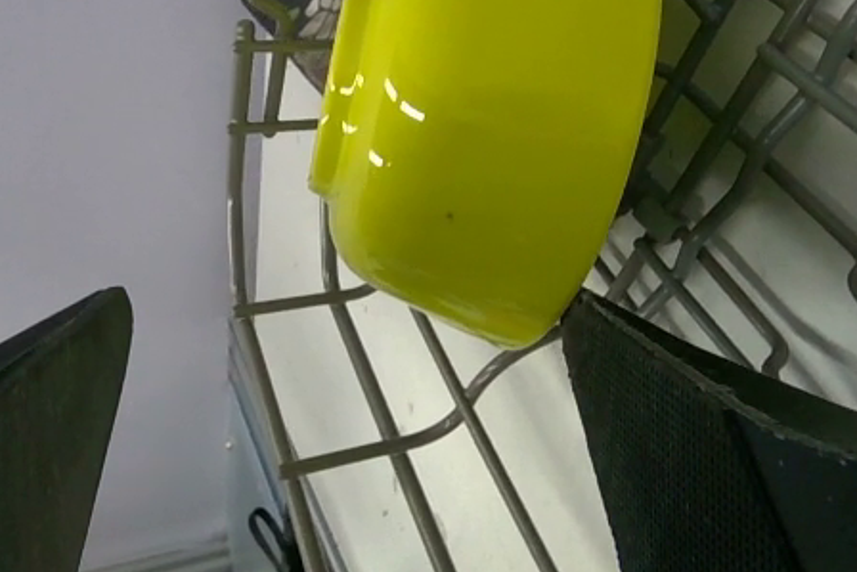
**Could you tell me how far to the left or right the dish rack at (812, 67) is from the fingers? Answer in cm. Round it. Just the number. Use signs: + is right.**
9

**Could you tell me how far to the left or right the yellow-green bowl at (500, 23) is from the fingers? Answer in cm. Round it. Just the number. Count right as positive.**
3

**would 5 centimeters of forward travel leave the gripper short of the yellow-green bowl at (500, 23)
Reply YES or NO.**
NO.

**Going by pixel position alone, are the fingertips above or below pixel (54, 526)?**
Above.

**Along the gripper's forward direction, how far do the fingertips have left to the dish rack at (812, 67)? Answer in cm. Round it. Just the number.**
3

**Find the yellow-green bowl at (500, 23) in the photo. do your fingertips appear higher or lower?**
Lower.

